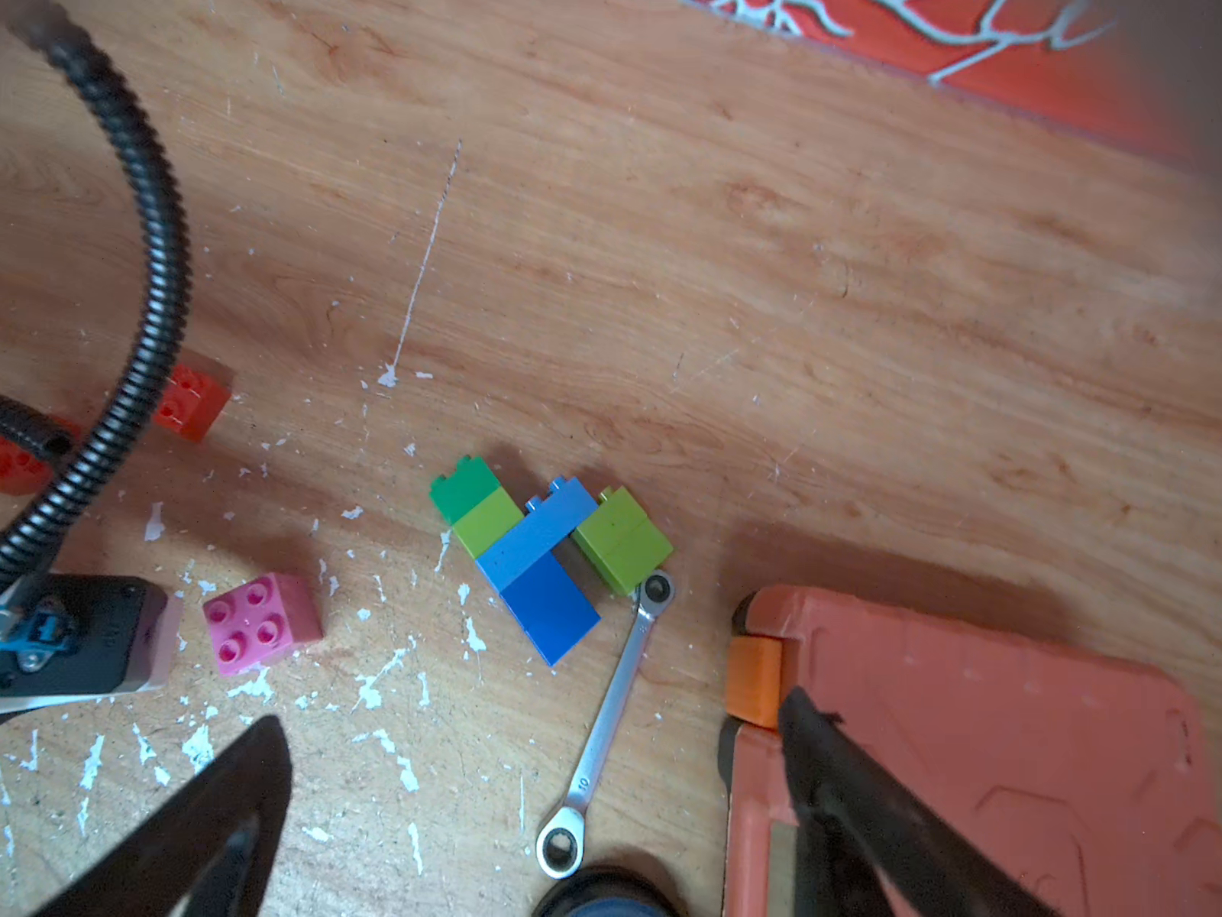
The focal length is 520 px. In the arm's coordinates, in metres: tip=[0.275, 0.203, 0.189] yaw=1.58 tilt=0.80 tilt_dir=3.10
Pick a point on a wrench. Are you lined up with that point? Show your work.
Wrench: pixel (562, 835)
Where the gripper would land if it went straight down: (525, 681)
Error right in the image ≈ 0.018 m
Error up in the image ≈ -0.061 m
Image right, in the arm's axes = (cos(yaw), sin(yaw)) = (cos(1.58), sin(1.58)) = (-0.009, 1.000)
Image up, in the arm's axes = (-sin(yaw), cos(yaw)) = (-1.000, -0.009)
Move = error right × image right + error up × image up = 0.018 × (-0.009, 1.000) + (-0.061) × (-1.000, -0.009) = (0.061, 0.019) m
Target = tip + move = (0.275, 0.203) + (0.061, 0.019) = (0.336, 0.222) m
Length of the move = √(0.061² + 0.019²) = 0.064 m
Lined up (within 0.02 m)? 0.064 ≥ 0.02, so no
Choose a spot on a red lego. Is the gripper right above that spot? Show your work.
Red lego: pixel (195, 396)
Where the gripper would land if it went straight down: (525, 681)
Error right in the image ≈ -0.175 m
Error up in the image ≈ 0.129 m
Image right, in the arm's axes = (cos(yaw), sin(yaw)) = (cos(1.58), sin(1.58)) = (-0.009, 1.000)
Image up, in the arm's axes = (-sin(yaw), cos(yaw)) = (-1.000, -0.009)
Move = error right × image right + error up × image up = -0.175 × (-0.009, 1.000) + 0.129 × (-1.000, -0.009) = (-0.127, -0.176) m
Target = tip + move = (0.275, 0.203) + (-0.127, -0.176) = (0.148, 0.027) m
Length of the move = √((-0.127)² + (-0.176)²) = 0.217 m
Lined up (within 0.02 m)? 0.217 ≥ 0.02, so no
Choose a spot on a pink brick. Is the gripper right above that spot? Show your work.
Pink brick: pixel (261, 616)
Where the gripper would land if it went straight down: (525, 681)
Error right in the image ≈ -0.116 m
Error up in the image ≈ 0.026 m
Image right, in the arm's axes = (cos(yaw), sin(yaw)) = (cos(1.58), sin(1.58)) = (-0.009, 1.000)
Image up, in the arm's axes = (-sin(yaw), cos(yaw)) = (-1.000, -0.009)
Move = error right × image right + error up × image up = -0.116 × (-0.009, 1.000) + 0.026 × (-1.000, -0.009) = (-0.025, -0.116) m
Target = tip + move = (0.275, 0.203) + (-0.025, -0.116) = (0.250, 0.087) m
Length of the move = √((-0.025)² + (-0.116)²) = 0.119 m
Lined up (within 0.02 m)? 0.119 ≥ 0.02, so no
